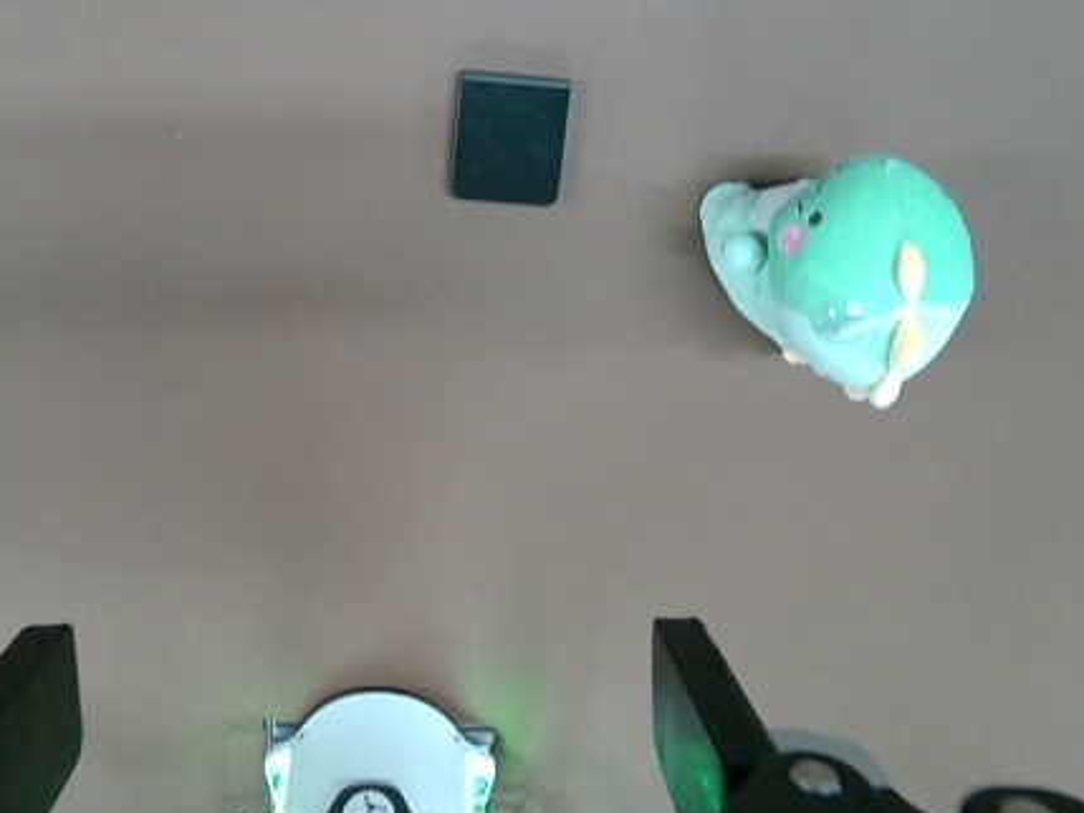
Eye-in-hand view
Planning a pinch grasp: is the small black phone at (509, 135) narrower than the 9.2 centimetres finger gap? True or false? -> True.
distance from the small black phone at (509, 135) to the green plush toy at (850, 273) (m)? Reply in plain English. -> The distance of the small black phone at (509, 135) from the green plush toy at (850, 273) is about 0.234 metres.
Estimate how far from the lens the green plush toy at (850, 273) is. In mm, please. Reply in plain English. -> The green plush toy at (850, 273) appears at a camera distance of 496 millimetres.
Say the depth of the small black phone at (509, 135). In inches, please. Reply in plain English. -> The depth of the small black phone at (509, 135) is 25.1 inches.
